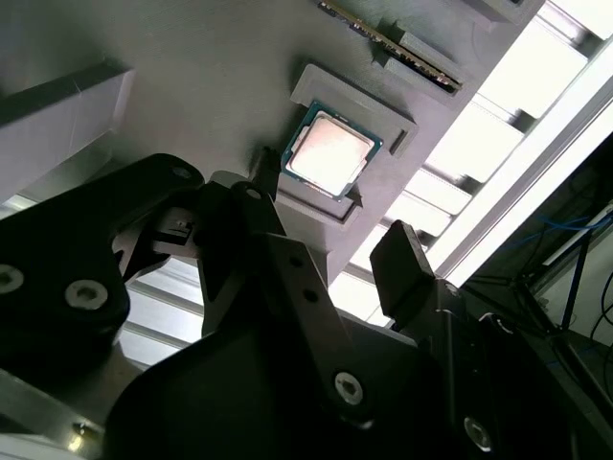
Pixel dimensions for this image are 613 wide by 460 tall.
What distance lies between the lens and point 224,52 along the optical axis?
16.6 cm

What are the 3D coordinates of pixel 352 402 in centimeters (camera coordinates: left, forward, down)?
(-0.8, 6.4, 3.0)

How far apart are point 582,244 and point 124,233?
122.5cm

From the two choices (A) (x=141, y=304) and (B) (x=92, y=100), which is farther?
(A) (x=141, y=304)

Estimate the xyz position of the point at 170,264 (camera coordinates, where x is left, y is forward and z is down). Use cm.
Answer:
(8.5, 24.0, 2.4)

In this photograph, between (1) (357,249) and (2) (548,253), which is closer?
(1) (357,249)

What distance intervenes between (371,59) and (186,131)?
3.67 inches

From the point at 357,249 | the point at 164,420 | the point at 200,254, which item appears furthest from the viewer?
the point at 357,249

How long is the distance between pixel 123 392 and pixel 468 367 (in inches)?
2.81

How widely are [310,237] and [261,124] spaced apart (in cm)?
7.0

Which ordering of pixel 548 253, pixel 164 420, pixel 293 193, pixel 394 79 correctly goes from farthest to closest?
pixel 548 253 > pixel 293 193 > pixel 394 79 > pixel 164 420

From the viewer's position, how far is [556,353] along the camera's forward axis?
37.61 inches

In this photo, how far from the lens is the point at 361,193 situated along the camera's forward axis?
0.201 metres

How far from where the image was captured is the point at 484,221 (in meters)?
0.220

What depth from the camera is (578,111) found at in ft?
0.606

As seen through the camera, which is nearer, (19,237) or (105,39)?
(19,237)

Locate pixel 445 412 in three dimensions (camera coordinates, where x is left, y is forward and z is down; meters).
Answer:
(-0.027, 0.072, 0.036)

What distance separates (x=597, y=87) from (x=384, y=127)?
0.105 metres

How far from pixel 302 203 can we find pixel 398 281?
7.1 centimetres

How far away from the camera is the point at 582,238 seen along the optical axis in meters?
0.931

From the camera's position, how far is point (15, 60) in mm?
169

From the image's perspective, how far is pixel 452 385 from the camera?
3.07 inches

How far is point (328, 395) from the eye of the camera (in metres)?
0.062
